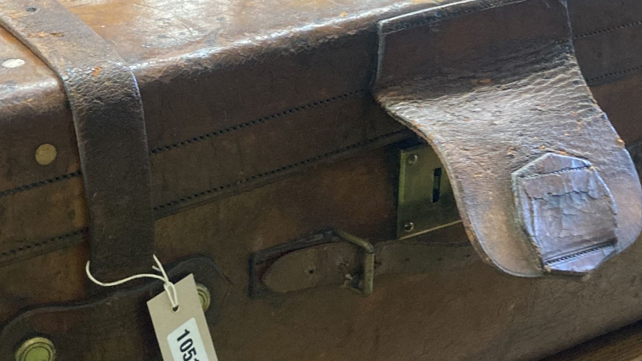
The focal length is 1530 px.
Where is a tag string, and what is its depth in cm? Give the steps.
Pixel: (142, 275)
Edge pixels: (87, 272), (176, 285)
Apparent size = √((176 − 87)² + (285 − 272)²) = 90 px
Actual size ≈ 4.4 cm
Distance from the camera = focal length × actual size / apparent size = 1530 × 4.4 / 90 = 74.8 cm
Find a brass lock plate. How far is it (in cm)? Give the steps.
Pixel: (422, 192)
Edge pixels: (416, 144), (428, 231)
Apparent size = √((428 − 416)² + (231 − 144)²) = 88 px
Actual size ≈ 4.8 cm
Distance from the camera = focal length × actual size / apparent size = 1530 × 4.8 / 88 = 83.5 cm
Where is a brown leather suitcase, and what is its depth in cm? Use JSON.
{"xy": [190, 118], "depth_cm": 73.7}
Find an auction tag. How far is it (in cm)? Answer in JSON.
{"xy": [186, 344], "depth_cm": 76.1}
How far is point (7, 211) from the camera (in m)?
0.702
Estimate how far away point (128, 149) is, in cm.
71.7
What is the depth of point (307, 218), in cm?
80.3
